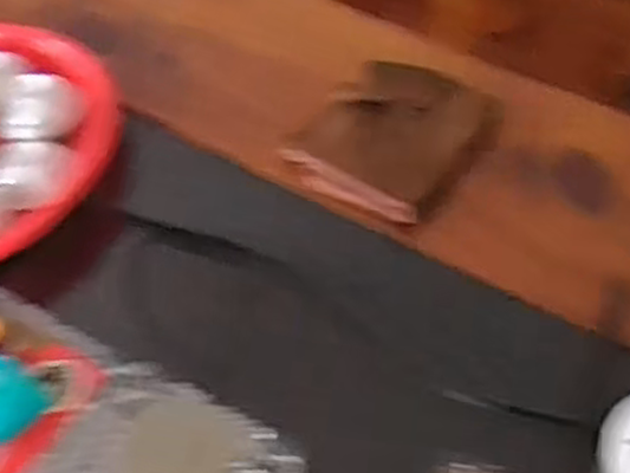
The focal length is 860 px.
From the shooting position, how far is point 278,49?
71.6 centimetres

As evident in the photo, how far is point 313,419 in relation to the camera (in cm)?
55.6

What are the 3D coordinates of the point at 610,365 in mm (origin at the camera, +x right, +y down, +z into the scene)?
(180, 79, 518)

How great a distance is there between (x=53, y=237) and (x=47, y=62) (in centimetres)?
14.1

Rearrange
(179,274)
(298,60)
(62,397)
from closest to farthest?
(62,397) < (179,274) < (298,60)

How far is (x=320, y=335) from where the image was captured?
0.570 meters

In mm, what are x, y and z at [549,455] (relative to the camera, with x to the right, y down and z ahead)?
(141, 132, 517)

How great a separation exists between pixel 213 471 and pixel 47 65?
1.278ft

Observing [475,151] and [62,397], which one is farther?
[475,151]

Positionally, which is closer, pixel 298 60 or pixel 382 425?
pixel 382 425

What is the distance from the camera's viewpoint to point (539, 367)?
21.09 inches

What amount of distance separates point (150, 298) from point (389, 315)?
15.7cm

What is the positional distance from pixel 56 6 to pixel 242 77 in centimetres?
23.2

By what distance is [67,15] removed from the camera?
0.832m

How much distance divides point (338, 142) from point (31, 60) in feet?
0.881

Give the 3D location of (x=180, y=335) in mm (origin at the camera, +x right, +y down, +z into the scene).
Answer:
(-86, 63, 564)

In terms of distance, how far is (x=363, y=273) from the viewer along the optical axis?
0.577 metres

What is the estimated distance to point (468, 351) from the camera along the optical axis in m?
0.553

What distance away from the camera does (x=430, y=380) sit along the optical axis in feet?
1.823

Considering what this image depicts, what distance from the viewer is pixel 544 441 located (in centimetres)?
52.1

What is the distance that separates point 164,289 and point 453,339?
194mm

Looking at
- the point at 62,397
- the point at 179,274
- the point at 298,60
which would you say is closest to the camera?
the point at 62,397
